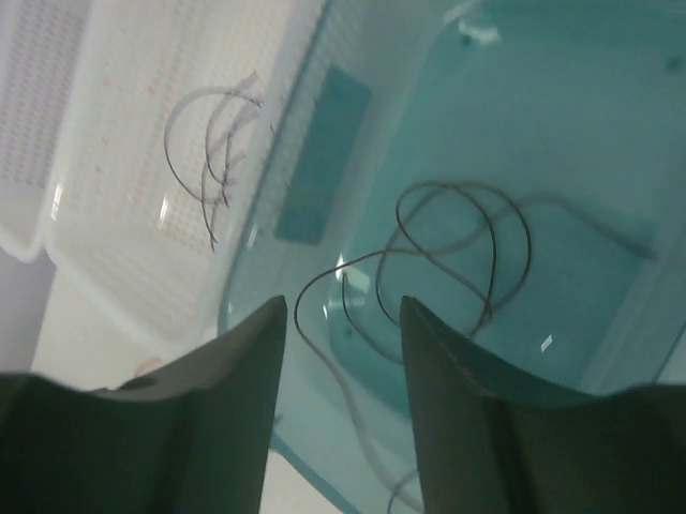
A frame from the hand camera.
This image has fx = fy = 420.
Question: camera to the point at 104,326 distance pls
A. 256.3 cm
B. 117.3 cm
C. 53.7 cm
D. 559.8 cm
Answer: C. 53.7 cm

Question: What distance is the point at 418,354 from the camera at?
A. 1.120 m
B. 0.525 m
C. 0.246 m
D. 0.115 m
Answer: D. 0.115 m

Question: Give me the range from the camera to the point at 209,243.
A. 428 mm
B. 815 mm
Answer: A. 428 mm

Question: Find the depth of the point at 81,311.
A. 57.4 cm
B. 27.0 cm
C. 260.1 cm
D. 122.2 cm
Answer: A. 57.4 cm

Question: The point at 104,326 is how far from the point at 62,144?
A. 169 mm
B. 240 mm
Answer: B. 240 mm

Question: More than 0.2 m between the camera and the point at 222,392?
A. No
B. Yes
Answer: A. No

